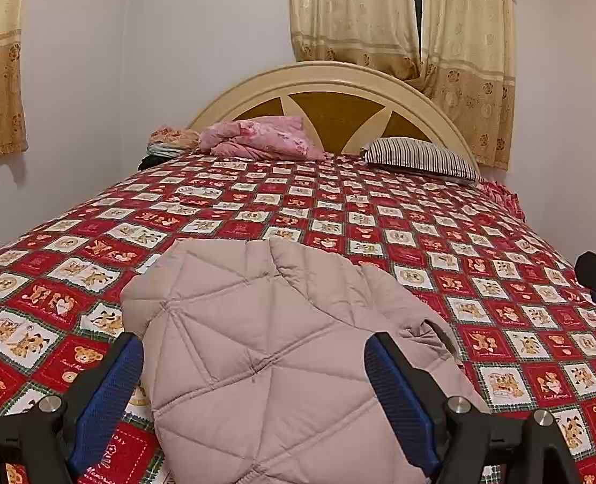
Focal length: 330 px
The range from the camera to the bed at (x=383, y=220) is 3.0 feet.
The cream arched headboard at (x=334, y=90) and the spot at pixel (x=174, y=68) are 3.5 feet apart.
The distance from the spot at pixel (x=395, y=97) to the bed at (x=383, y=220) is 4.0 feet.
Of the cream arched headboard at (x=334, y=90) and the spot at pixel (x=156, y=425), nearest the camera position is the spot at pixel (x=156, y=425).
Measured from the camera, the spot at pixel (x=395, y=97) is 5.8 feet away.
The distance from the camera to the spot at pixel (x=486, y=28) comes out to 4.9 feet.
